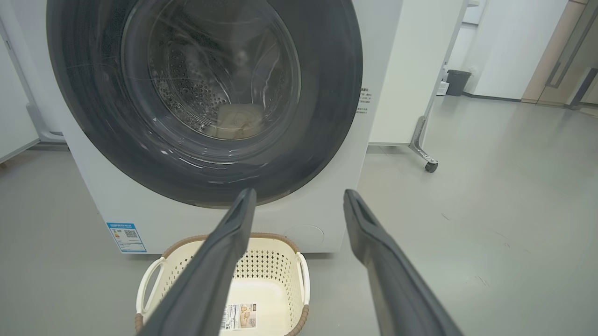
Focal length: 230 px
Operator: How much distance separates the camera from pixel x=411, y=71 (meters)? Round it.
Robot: The depth is 1.06 m.
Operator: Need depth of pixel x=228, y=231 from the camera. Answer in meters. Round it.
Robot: 0.08 m from the camera.
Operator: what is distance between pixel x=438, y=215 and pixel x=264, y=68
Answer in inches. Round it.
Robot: I'd say 32 in.
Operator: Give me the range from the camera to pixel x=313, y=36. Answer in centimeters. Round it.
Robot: 34 cm from the camera.
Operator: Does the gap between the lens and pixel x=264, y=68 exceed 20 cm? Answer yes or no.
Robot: yes
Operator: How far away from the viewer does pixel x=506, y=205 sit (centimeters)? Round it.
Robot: Around 93 cm.
